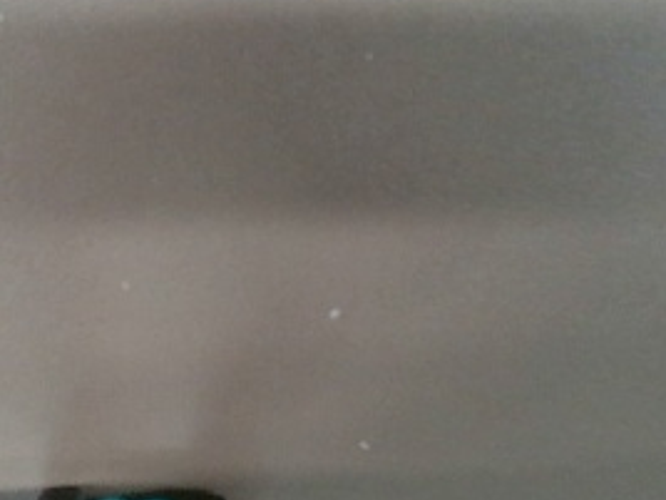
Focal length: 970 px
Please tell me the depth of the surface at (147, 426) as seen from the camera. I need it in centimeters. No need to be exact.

15 centimeters

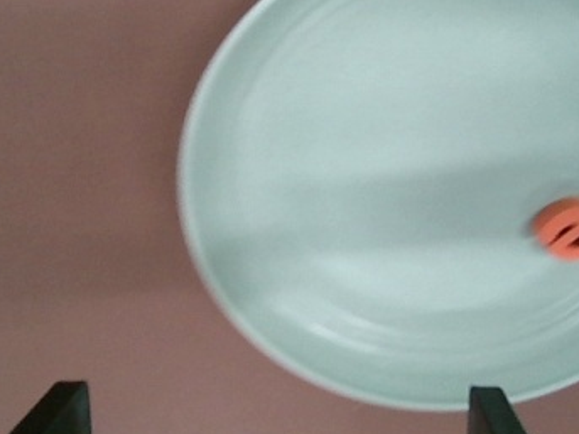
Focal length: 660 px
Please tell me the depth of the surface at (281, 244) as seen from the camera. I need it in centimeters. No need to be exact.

27 centimeters

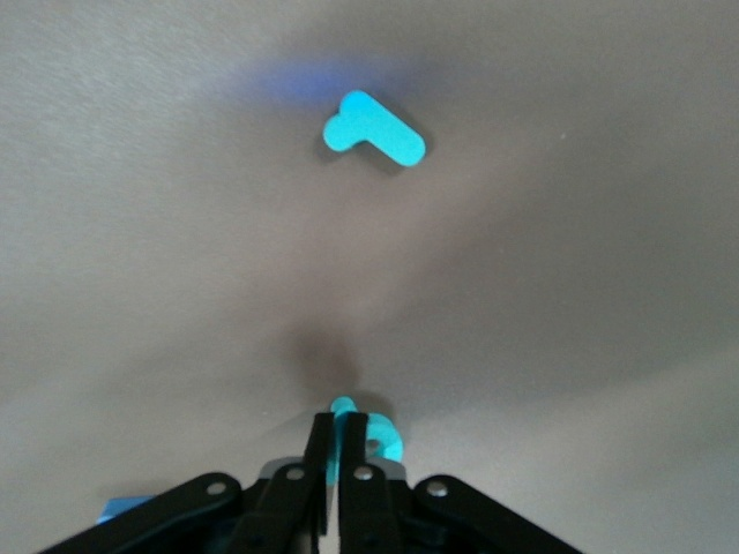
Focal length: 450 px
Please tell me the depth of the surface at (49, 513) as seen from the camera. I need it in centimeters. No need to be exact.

18 centimeters

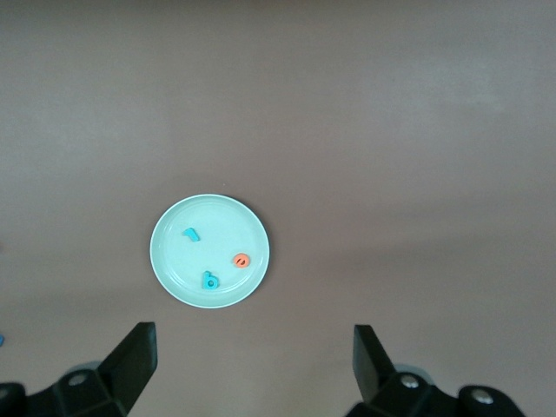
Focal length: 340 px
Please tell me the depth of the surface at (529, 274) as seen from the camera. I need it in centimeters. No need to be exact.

63 centimeters

